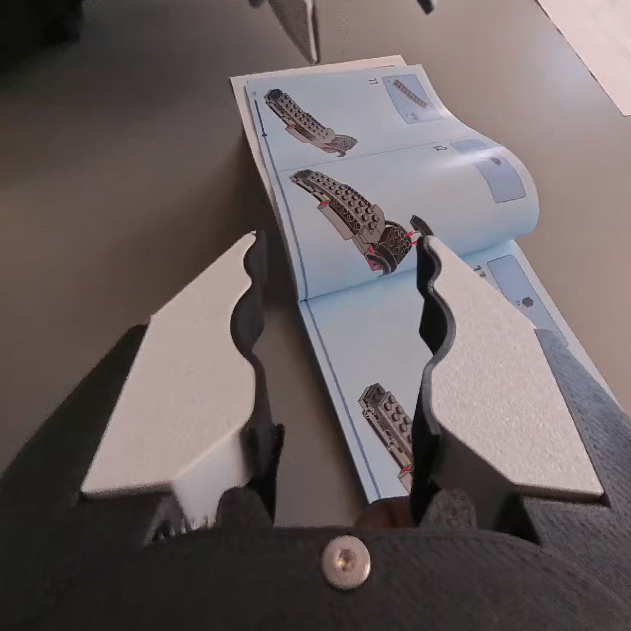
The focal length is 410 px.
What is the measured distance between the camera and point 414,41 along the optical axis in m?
0.291

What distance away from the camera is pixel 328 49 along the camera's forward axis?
28.6cm

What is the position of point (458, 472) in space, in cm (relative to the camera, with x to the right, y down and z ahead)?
(2.5, 2.6, 7.0)

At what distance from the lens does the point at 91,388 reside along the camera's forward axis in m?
0.082

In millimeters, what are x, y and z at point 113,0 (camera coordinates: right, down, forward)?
(-149, -238, 302)

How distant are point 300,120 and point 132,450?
0.772 feet

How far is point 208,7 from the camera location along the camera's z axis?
0.301 m

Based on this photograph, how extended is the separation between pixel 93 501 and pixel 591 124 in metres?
0.336

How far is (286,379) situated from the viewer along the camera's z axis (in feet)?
0.638

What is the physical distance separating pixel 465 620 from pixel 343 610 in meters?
0.014

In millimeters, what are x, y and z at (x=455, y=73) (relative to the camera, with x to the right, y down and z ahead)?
(103, -177, 278)

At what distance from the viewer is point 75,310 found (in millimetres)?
207

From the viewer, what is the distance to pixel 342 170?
209 mm

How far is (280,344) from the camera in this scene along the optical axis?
0.659ft

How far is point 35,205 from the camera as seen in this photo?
23.0 centimetres
